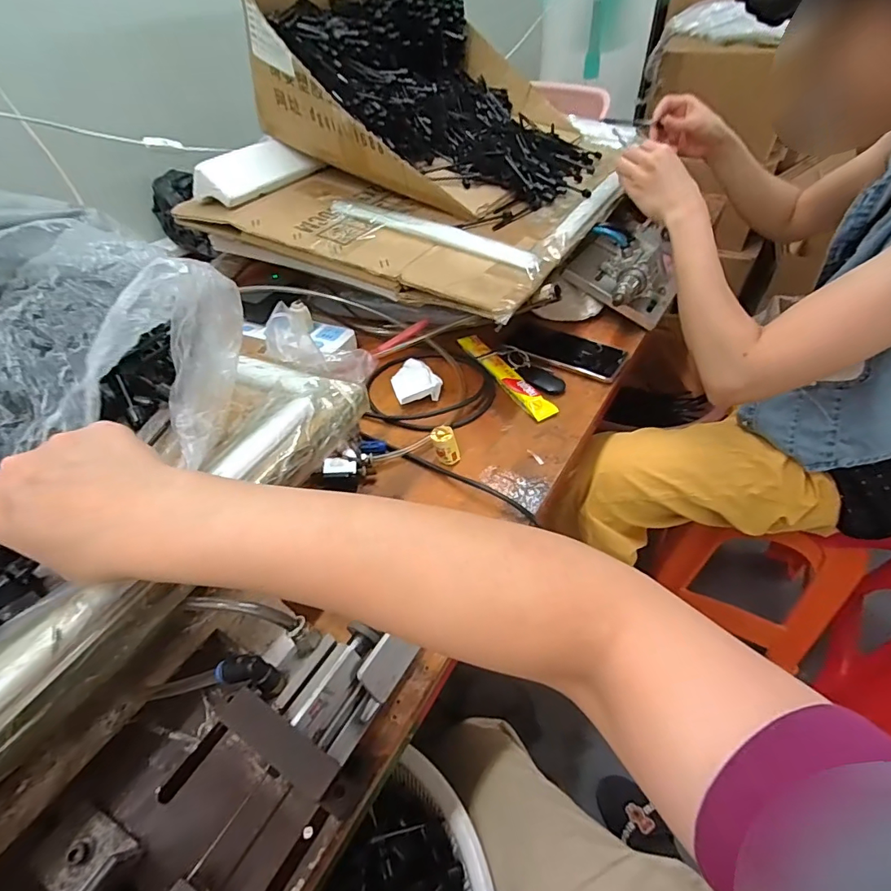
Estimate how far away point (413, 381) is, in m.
0.608
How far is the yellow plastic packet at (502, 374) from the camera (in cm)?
63.0
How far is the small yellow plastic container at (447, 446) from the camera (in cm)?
51.9
